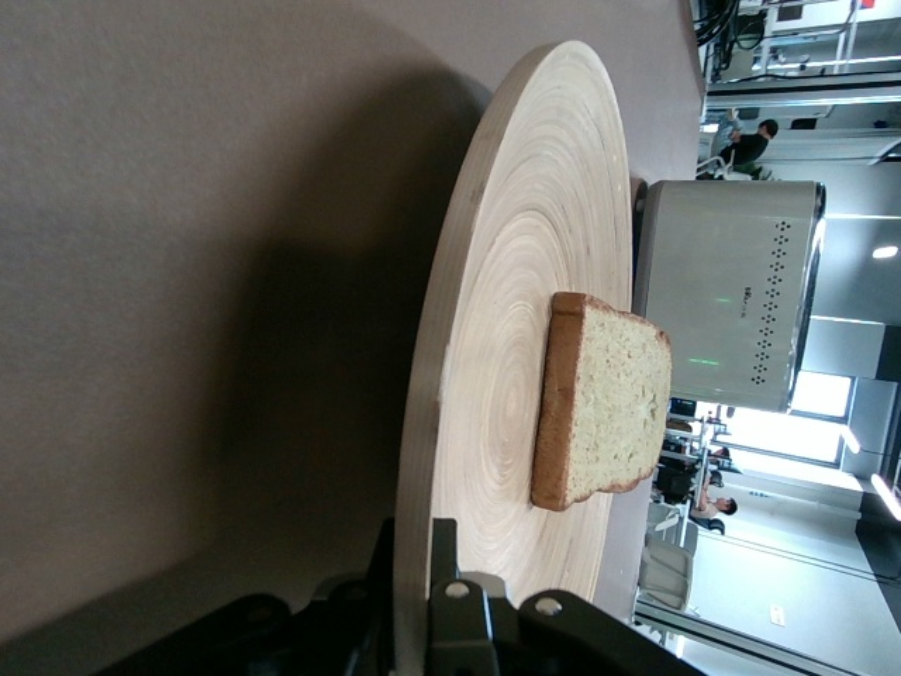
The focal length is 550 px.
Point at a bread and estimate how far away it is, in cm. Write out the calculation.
Location: (608, 358)
Endpoints: (593, 492), (614, 309)
Span in the image = √((614 - 593)² + (492 - 309)²) = 184 px
Real span ≈ 9.9 cm
Distance from the camera = focal length · real span / span in the image = 550 · 9.9 / 184 = 29.6 cm
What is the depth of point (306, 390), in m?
0.161
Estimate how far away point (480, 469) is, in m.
0.217
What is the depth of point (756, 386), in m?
0.562
